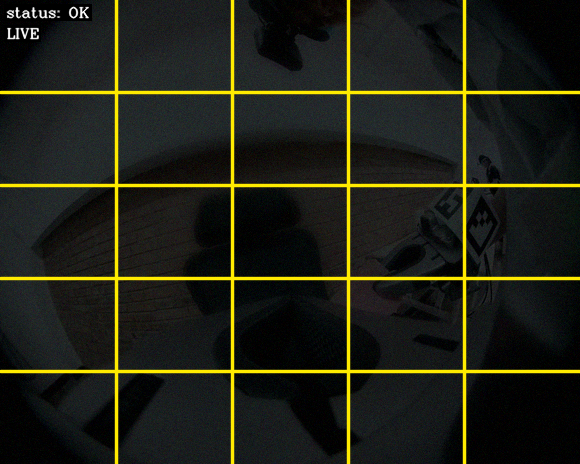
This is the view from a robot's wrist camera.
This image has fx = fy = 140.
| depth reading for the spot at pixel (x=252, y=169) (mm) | 692 |
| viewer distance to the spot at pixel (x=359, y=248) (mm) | 822 |
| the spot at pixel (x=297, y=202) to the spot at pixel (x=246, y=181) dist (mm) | 295 |
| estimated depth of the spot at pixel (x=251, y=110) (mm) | 553 |
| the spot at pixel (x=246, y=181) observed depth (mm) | 685 |
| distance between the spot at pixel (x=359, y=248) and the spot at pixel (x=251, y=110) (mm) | 1017 |
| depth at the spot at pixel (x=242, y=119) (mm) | 545 |
